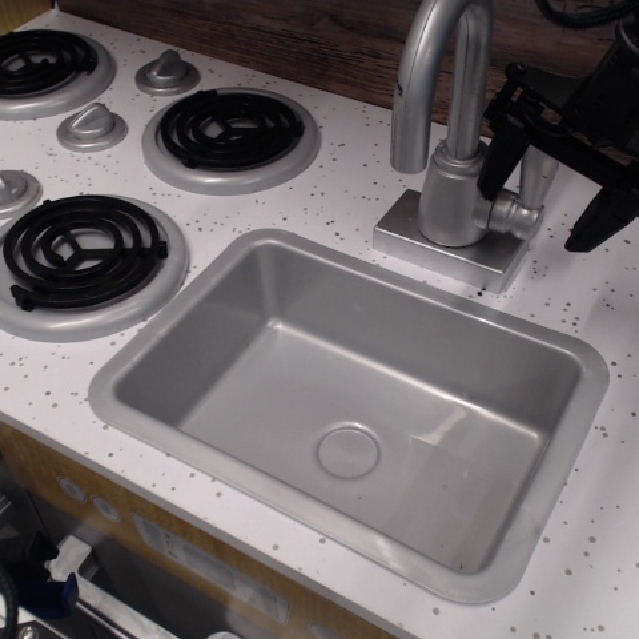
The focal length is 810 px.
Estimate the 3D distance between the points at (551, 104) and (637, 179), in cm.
5.6
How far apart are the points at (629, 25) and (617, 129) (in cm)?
4.6
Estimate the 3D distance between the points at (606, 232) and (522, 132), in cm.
6.7
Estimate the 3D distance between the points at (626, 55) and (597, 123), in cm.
3.4
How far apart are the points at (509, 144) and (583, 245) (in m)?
0.067
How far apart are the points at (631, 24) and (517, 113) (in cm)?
6.4
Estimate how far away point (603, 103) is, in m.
0.362
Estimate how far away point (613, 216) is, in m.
0.394
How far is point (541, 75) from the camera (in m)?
0.384
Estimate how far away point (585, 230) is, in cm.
41.3
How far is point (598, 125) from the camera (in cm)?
37.0
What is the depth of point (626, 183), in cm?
38.7
